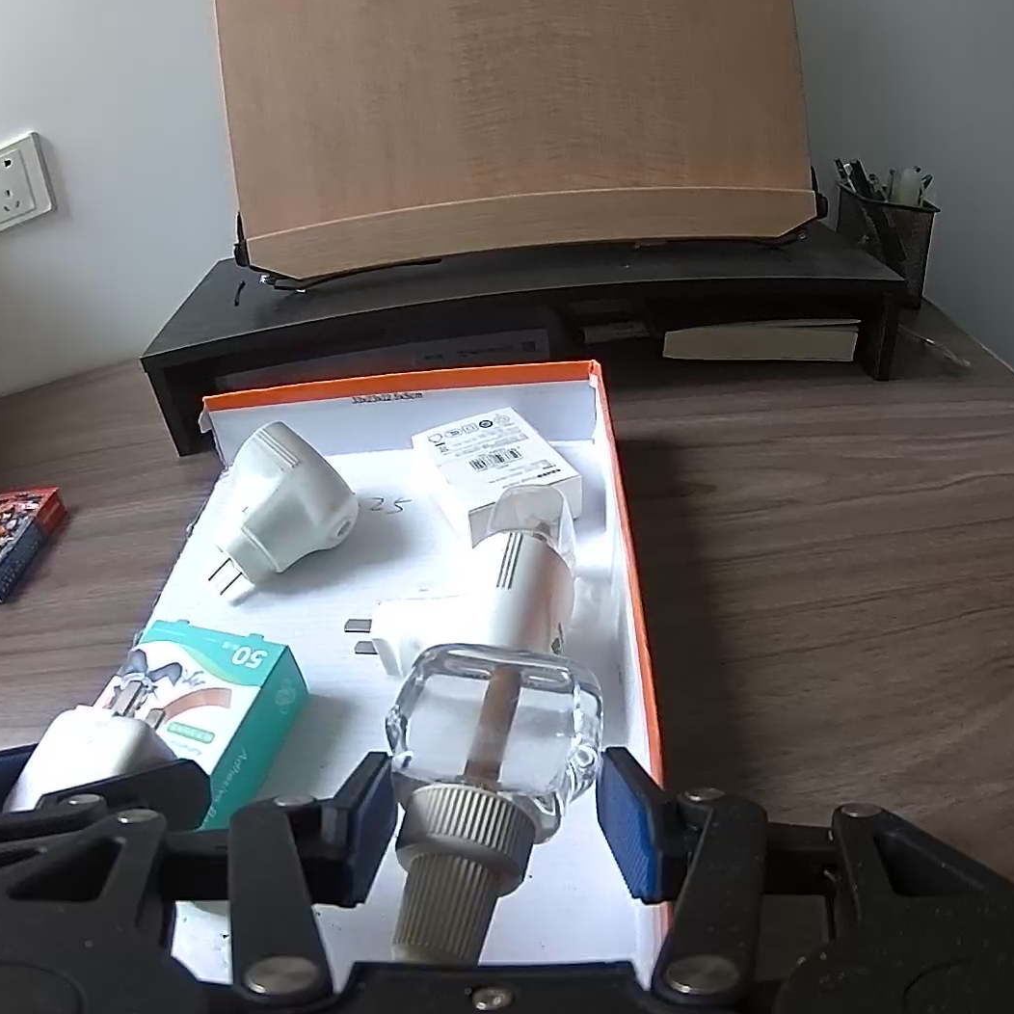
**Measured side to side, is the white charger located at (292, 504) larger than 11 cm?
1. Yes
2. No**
2

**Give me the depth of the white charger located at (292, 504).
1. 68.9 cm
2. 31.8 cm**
2

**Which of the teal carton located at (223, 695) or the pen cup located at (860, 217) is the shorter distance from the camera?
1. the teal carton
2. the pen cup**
1

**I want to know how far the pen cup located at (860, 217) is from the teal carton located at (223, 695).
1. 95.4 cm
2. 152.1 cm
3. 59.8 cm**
3

